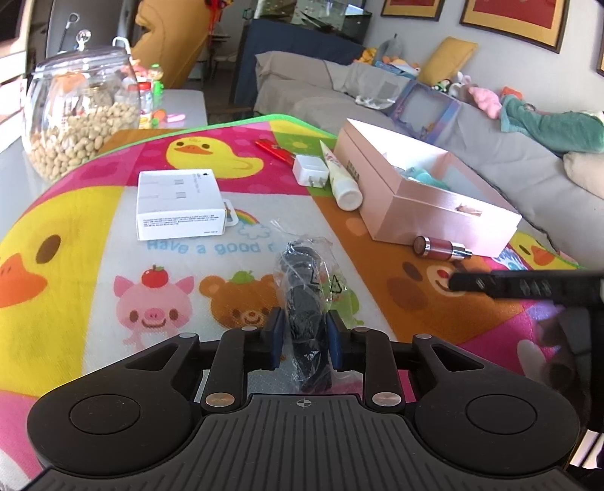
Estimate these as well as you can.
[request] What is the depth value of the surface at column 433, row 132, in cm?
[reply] Around 111.9 cm.
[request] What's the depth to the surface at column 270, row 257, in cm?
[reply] Around 21.2 cm.
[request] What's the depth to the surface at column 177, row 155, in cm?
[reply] Around 29.8 cm.
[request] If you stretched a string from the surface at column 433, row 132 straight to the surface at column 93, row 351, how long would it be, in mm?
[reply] Around 1366 mm.
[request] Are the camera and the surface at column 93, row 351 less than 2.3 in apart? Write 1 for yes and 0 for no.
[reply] 0
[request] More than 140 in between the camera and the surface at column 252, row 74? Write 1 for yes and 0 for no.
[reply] 0
